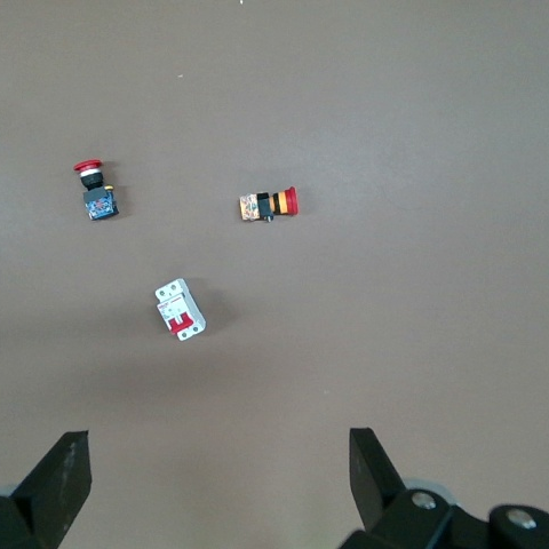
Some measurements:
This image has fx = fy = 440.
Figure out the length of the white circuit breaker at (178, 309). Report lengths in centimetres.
About 7.5 cm.

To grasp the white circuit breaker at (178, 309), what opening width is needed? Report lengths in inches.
About 1.8 in.

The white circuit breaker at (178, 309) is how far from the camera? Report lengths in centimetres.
About 57.6 cm.

